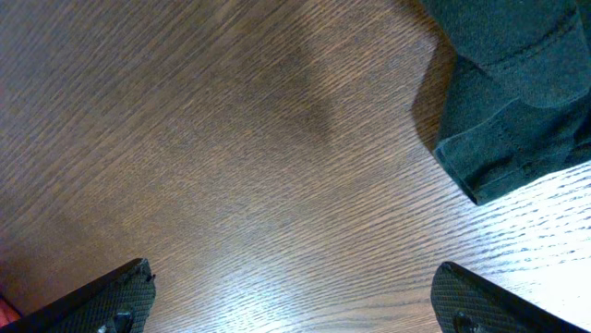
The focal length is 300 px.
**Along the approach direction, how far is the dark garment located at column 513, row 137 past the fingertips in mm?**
About 46 millimeters, forward only.

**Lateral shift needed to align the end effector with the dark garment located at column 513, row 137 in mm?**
Should be 92 millimeters right.

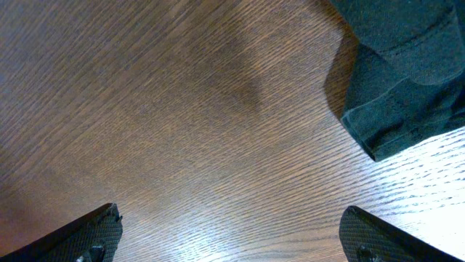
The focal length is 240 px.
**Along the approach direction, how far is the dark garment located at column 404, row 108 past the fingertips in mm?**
About 46 millimeters, forward only.

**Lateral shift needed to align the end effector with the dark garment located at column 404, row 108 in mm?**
Should be 92 millimeters right.

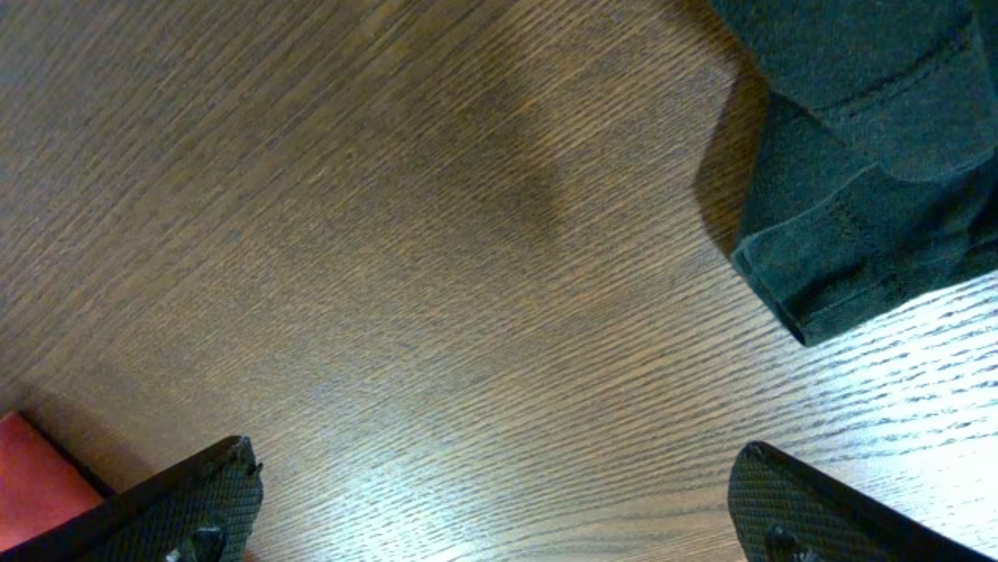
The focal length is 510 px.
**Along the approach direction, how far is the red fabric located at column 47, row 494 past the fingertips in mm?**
About 85 millimeters, forward only.

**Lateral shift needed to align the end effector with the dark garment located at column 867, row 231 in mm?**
Should be 92 millimeters right.

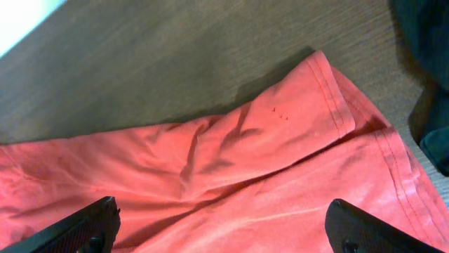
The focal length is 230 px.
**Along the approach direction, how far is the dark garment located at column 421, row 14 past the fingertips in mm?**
About 131 millimeters, forward only.

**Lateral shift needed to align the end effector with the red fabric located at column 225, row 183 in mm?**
Should be 2 millimeters right.

